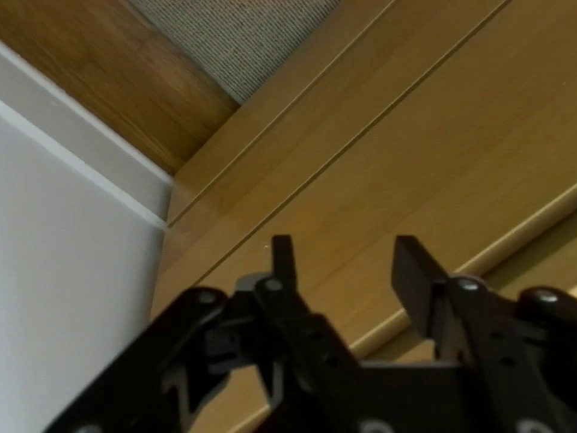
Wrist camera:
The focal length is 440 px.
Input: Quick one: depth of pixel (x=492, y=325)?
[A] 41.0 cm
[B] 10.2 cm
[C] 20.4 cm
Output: B
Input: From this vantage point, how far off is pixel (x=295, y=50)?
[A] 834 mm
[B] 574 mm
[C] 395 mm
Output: A
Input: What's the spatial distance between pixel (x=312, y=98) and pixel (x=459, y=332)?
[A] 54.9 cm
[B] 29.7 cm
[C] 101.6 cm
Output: A
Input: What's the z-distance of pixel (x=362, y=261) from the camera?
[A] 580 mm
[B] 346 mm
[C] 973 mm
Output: B
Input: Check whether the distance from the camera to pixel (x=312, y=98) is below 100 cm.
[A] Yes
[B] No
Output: A
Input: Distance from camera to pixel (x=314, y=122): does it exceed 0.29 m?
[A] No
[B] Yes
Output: B
